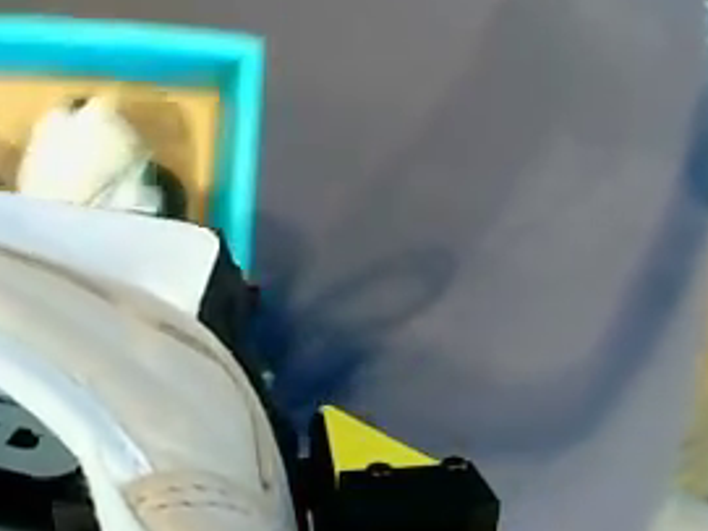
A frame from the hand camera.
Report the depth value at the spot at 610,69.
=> About 54.5 centimetres from the camera.
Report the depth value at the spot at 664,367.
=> About 63.7 centimetres from the camera.
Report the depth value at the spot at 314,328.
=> About 46.3 centimetres from the camera.
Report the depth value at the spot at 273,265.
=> About 44.4 centimetres from the camera.
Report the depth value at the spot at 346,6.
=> About 43.5 centimetres from the camera.
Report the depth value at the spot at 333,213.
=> About 45.5 centimetres from the camera.
